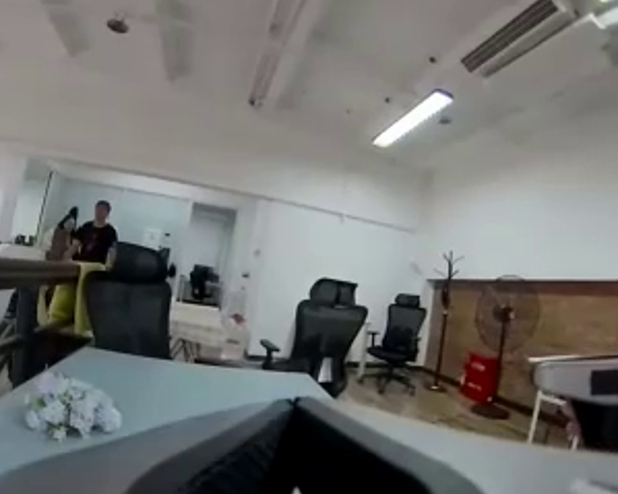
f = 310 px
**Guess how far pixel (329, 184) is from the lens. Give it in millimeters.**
Looks like 4060 mm.

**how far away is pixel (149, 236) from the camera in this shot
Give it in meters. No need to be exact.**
It's 4.83 m away.

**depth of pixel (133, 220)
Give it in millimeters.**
4767 mm from the camera.

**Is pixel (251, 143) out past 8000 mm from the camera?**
no

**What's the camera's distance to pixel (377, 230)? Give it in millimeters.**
That's 4306 mm.

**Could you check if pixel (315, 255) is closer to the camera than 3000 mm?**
no

